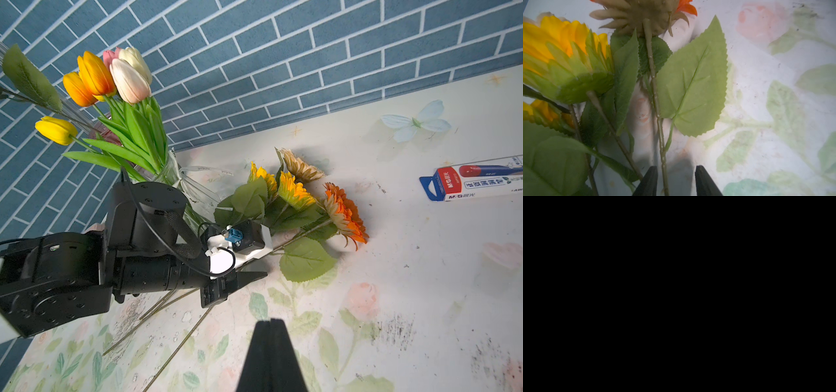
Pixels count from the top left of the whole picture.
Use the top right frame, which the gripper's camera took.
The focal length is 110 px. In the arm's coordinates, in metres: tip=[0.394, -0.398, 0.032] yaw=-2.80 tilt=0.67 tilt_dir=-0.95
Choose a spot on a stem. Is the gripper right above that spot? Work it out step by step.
Stem: pixel (658, 110)
Spot straight below the gripper: (679, 161)
Gap right in the image ≈ -0.015 m
Gap up in the image ≈ 0.046 m
Image right, in the arm's axes = (cos(yaw), sin(yaw)) = (cos(-2.80), sin(-2.80)) = (-0.942, -0.335)
Image up, in the arm's axes = (-sin(yaw), cos(yaw)) = (0.335, -0.942)
Move = gap right × image right + gap up × image up = -0.015 × (-0.942, -0.335) + 0.046 × (0.335, -0.942) = (0.030, -0.038) m
Goal = tip + move = (0.394, -0.398) + (0.030, -0.038) = (0.424, -0.436) m
Length of the move = √(0.030² + (-0.038)²) = 0.048 m
Lined up (within 0.02 m)? 0.048 ≥ 0.02, so no
